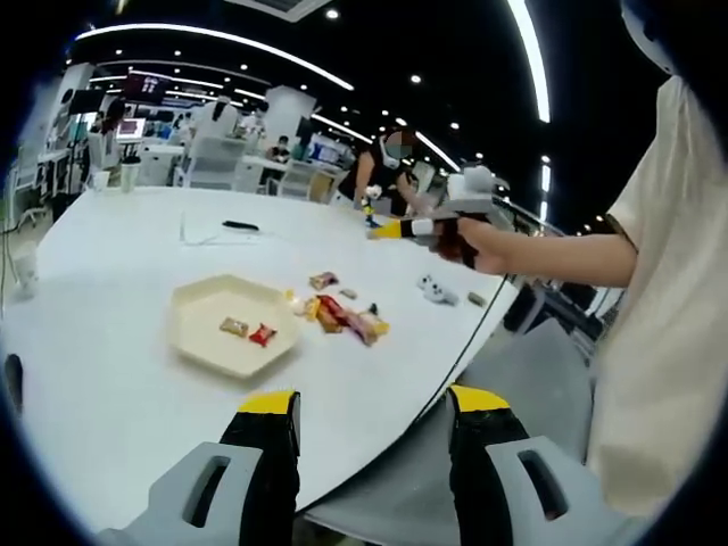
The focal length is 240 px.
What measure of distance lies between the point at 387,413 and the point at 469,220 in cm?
29.6

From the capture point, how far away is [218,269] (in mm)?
434

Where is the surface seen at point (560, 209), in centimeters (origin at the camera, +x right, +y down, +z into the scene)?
(439.4, -157.8, 408.3)

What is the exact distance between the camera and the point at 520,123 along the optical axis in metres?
2.737

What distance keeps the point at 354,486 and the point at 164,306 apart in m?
0.369

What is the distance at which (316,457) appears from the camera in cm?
20.7

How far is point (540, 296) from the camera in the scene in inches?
100.51

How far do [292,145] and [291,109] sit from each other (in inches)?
75.40

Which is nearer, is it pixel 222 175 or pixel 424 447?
pixel 424 447

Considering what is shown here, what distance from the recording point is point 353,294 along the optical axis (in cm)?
56.9

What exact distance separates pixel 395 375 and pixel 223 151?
1957mm

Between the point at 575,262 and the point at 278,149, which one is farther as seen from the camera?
the point at 278,149

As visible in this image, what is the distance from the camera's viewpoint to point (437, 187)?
509.1 cm

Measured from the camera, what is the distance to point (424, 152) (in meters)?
4.903

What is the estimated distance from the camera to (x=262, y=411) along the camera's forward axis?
3.27 inches

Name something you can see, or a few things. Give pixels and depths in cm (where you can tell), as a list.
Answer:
- cream hexagonal tray (203, 314): 30.7 cm
- white table (125, 387)

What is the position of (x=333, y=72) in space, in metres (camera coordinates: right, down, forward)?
(-0.623, -3.705, 3.125)

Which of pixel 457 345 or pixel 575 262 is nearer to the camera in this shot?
pixel 575 262
